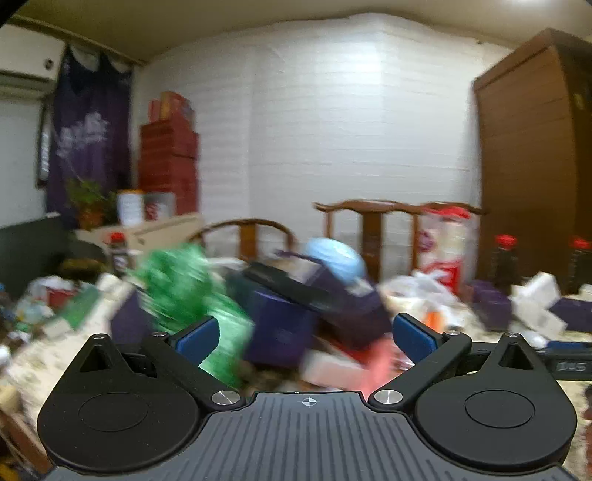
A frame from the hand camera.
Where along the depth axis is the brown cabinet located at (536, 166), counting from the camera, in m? 0.909 metres
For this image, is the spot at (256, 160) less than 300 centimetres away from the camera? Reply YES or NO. YES
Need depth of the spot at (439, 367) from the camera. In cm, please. 6.7 centimetres
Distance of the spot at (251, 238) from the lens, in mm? 1590 millimetres
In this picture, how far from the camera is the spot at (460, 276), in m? 0.644 metres
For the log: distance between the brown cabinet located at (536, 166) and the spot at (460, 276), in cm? 84.6 centimetres
